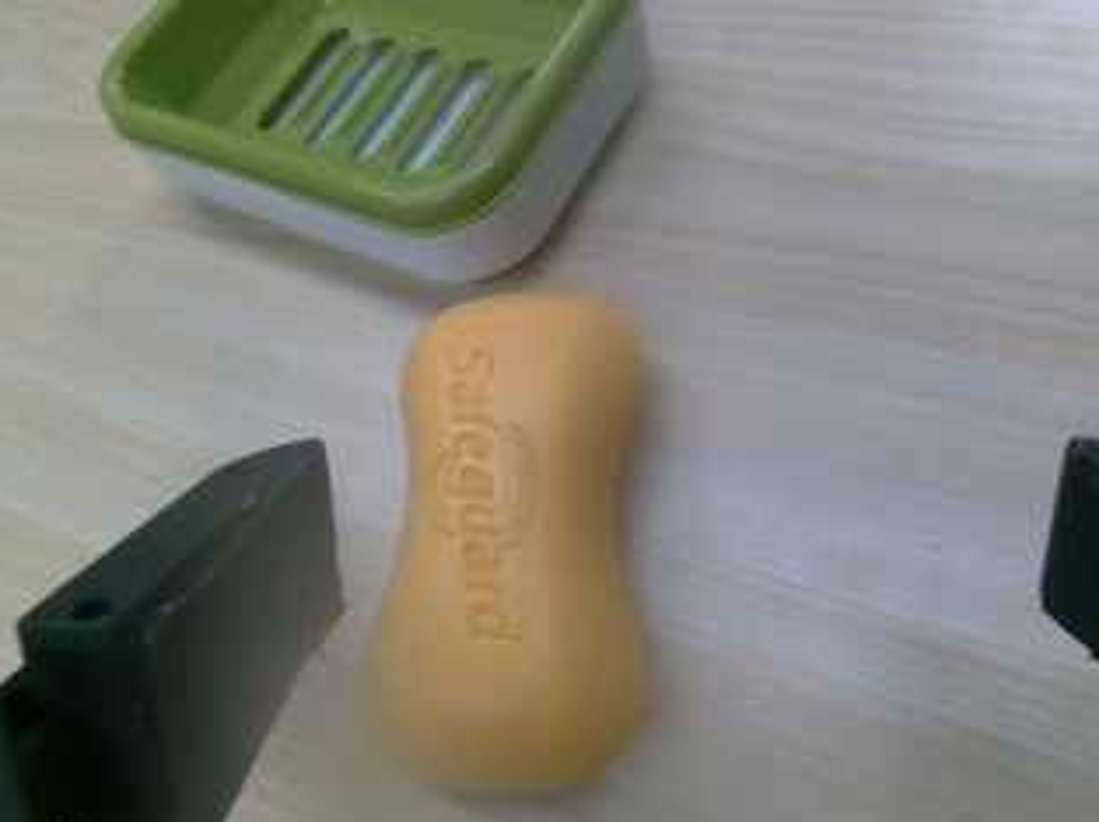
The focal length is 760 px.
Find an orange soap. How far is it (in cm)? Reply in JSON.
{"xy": [502, 669], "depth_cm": 12.1}
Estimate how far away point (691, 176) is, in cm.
19.2
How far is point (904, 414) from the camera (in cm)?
15.7
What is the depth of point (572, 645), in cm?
12.4
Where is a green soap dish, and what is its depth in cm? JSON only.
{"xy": [393, 124], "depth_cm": 21.1}
